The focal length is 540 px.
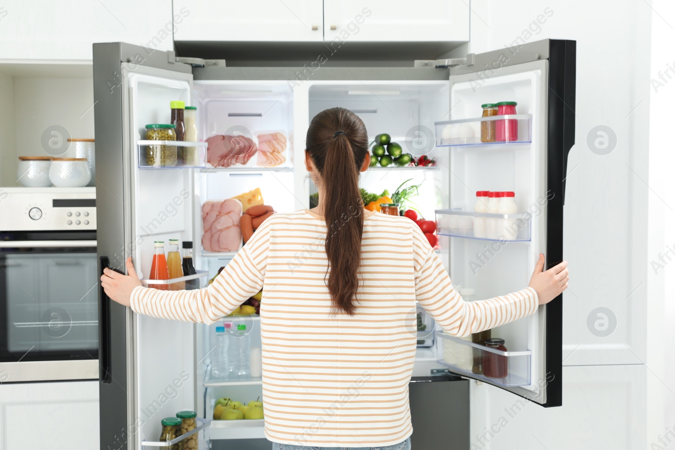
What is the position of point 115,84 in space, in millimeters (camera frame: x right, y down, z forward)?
(-600, -379, 1445)

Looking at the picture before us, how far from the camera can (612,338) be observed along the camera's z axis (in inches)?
76.2

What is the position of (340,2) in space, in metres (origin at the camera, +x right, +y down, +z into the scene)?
(0.01, -0.80, 1.94)

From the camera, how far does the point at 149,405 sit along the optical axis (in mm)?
1649

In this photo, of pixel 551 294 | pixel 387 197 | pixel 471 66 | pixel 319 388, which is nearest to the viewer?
pixel 319 388

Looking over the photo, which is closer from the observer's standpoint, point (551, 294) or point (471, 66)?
point (551, 294)

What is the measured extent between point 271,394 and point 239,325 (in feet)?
2.61

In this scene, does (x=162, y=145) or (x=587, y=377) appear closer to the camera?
(x=162, y=145)

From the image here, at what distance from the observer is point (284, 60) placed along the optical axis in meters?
2.27

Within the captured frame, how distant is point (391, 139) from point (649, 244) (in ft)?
3.45

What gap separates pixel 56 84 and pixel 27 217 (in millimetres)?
677

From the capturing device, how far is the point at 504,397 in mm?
1899

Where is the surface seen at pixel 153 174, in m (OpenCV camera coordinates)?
(-0.58, -0.16, 1.69)

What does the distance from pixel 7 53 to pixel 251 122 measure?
0.90 meters

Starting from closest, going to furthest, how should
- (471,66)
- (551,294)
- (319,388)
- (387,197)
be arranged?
(319,388) < (551,294) < (471,66) < (387,197)

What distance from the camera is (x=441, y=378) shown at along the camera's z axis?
76.5 inches

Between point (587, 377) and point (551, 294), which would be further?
point (587, 377)

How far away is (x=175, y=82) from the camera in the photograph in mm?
1722

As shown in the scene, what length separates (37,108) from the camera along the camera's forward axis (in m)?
2.25

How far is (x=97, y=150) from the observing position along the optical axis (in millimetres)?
1465

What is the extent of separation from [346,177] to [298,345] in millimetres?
373

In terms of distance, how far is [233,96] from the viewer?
6.79 ft

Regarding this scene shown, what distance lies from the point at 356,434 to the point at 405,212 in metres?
1.09
